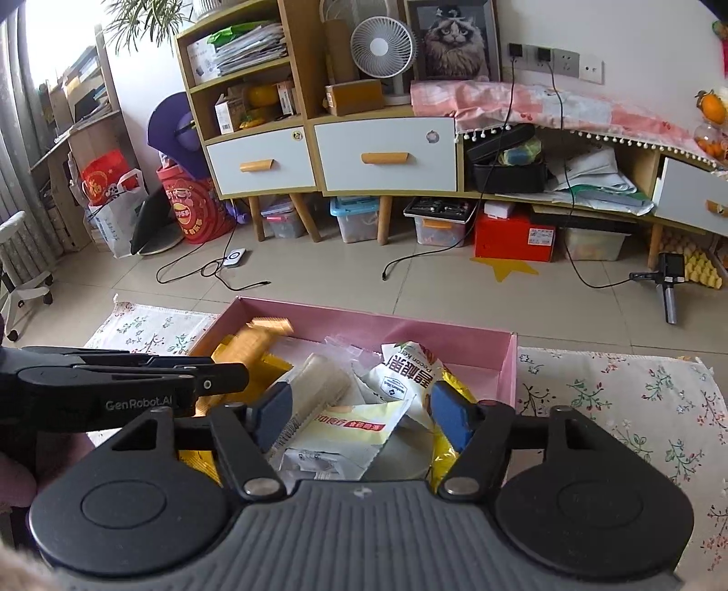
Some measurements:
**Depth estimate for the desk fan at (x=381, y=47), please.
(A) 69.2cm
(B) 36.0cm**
A

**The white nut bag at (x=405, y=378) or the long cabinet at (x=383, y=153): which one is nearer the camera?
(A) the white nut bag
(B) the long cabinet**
A

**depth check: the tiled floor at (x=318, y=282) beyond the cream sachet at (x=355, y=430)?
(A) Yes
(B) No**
A

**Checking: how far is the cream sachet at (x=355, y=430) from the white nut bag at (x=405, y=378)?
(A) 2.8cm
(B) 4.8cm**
B

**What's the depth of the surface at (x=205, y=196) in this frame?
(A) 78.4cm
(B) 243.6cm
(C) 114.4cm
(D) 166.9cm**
C

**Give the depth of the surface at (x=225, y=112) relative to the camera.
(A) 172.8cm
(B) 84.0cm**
B

